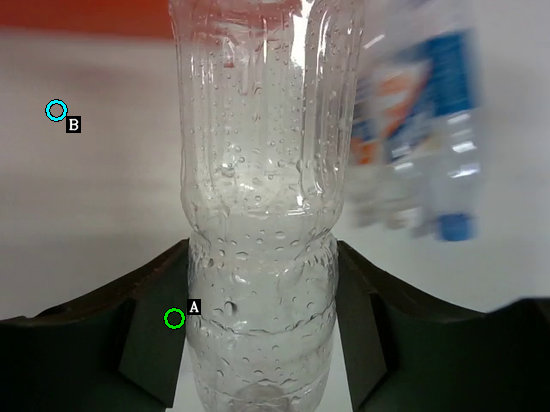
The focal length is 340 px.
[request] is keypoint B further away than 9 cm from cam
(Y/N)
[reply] Y.
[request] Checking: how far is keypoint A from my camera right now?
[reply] 11.6 cm.
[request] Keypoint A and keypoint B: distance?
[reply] 17.3 cm.
